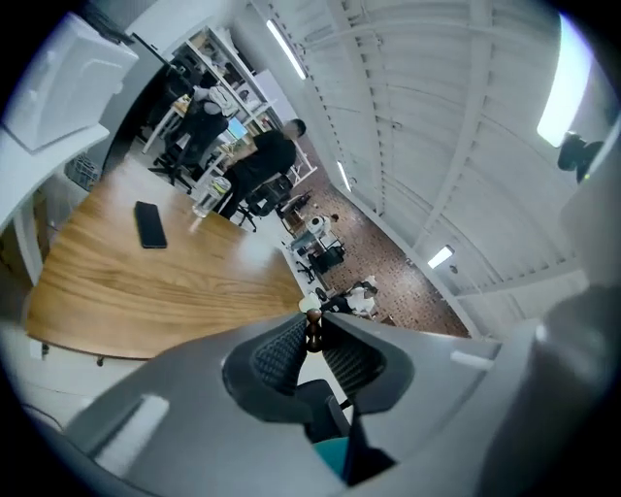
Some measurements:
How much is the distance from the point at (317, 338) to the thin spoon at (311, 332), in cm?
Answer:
0.7 centimeters
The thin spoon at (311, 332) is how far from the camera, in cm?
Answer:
9.8 centimeters
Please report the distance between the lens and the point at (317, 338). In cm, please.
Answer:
9.9 centimeters
